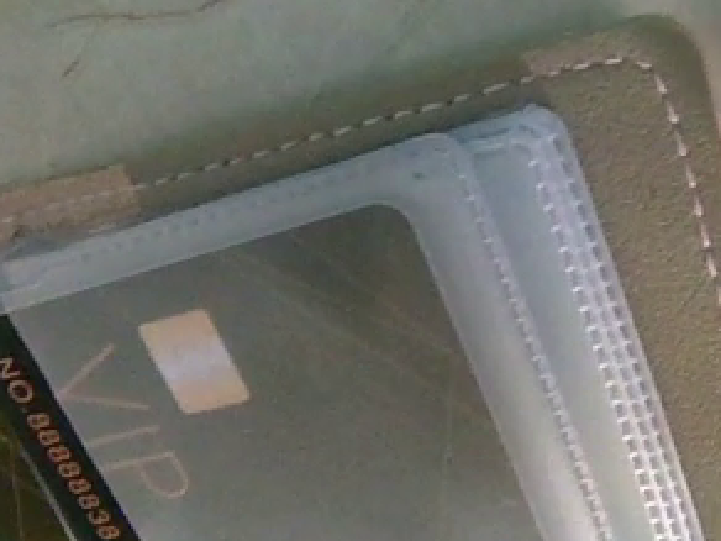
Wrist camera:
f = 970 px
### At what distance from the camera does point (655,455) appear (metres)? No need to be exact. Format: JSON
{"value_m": 0.09}

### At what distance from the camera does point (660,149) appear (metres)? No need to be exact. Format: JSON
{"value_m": 0.08}

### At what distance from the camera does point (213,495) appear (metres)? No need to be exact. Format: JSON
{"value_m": 0.11}

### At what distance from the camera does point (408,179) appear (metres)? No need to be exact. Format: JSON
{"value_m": 0.09}

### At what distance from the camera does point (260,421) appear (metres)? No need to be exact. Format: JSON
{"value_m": 0.10}

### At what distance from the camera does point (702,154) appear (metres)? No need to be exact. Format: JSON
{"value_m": 0.08}

